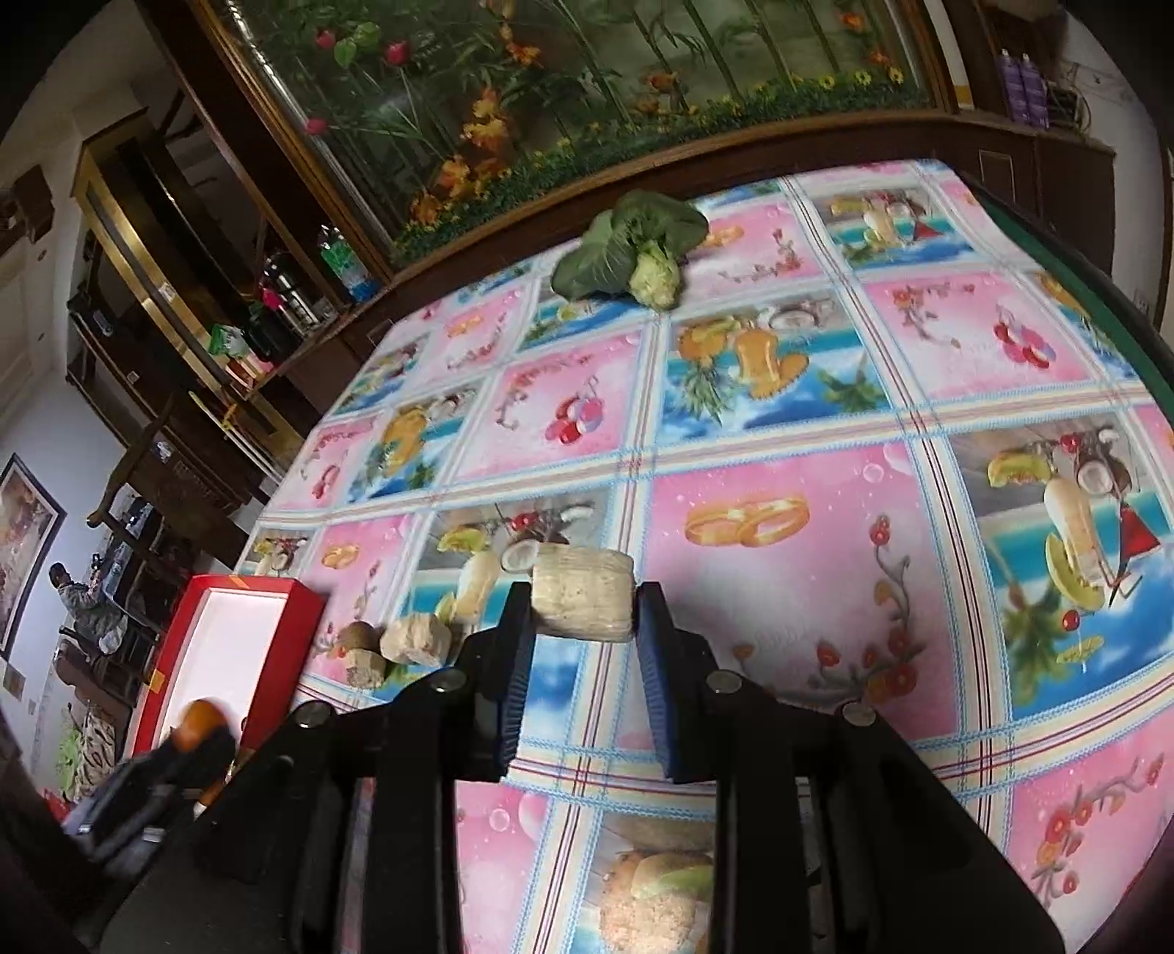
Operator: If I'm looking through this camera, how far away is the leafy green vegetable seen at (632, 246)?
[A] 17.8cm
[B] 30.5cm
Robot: [B]
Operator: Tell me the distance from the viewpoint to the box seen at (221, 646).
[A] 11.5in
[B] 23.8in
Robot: [A]
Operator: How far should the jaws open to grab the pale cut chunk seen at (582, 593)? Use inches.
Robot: 1.0in.
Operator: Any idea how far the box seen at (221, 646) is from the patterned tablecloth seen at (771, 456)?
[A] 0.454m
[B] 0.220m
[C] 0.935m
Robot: [A]
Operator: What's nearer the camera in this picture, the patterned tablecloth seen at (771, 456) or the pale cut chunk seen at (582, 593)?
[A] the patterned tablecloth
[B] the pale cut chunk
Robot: [B]
